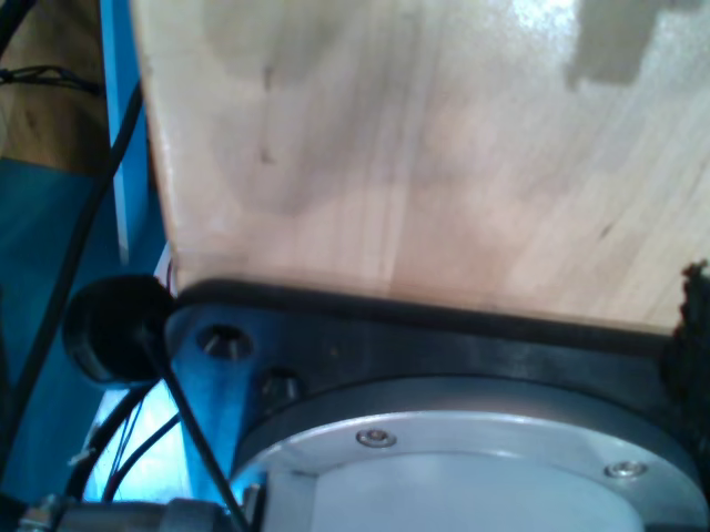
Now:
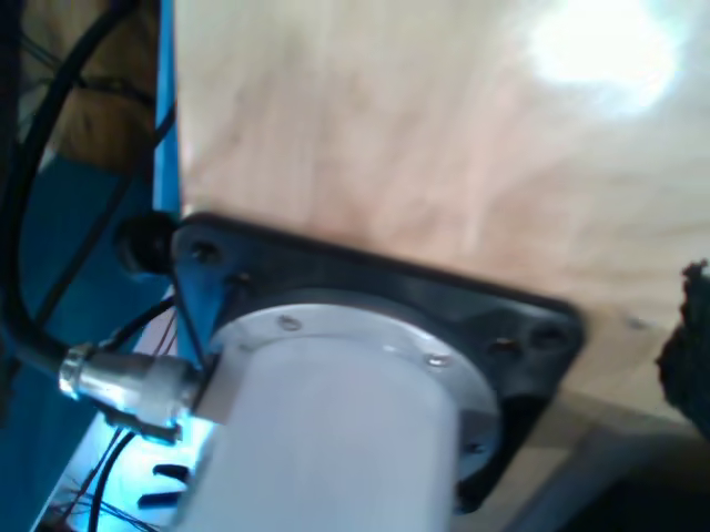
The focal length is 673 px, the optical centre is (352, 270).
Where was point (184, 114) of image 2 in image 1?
[159, 116]
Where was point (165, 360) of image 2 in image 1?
[180, 513]
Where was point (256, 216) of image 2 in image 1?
[306, 277]
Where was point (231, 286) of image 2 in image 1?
[269, 386]
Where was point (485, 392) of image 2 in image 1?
[696, 503]
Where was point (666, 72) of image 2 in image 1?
out of view
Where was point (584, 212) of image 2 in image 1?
out of view
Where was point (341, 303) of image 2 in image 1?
[464, 403]
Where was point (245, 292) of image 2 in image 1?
[294, 392]
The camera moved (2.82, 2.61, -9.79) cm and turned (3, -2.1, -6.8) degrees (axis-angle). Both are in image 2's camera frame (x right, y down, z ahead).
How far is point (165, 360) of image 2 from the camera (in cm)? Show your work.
Match in image 1: (180, 513)
Lens distortion: small
With the camera's turn undone = (180, 513) rotated by (-3, 2.1, 6.8) degrees = (173, 530)
Parallax in y = 530 - 360 = 170 px
Pixels from centre = 530 - 270 = 260 px
Depth = (focal length · move down - pixels from centre · move ahead) / parallax = (673 · 2.61 - 260 · (-9.79)) / 170 = (1756.53 - (-2545.4)) / 170 = 4301.93 / 170 = 25.3 cm
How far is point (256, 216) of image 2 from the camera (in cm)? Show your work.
Match in image 1: (306, 277)
Lens distortion: small
With the camera's turn undone = (306, 277) rotated by (-3, 2.1, 6.8) degrees = (328, 308)
Parallax in y = 308 - 216 = 92 px
Pixels from centre = 308 - 270 = 38 px
Depth = (focal length · move down - pixels from centre · move ahead) / parallax = (673 · 2.61 - 38 · (-9.79)) / 92 = (1756.53 - (-372.02)) / 92 = 2128.55 / 92 = 23.1 cm
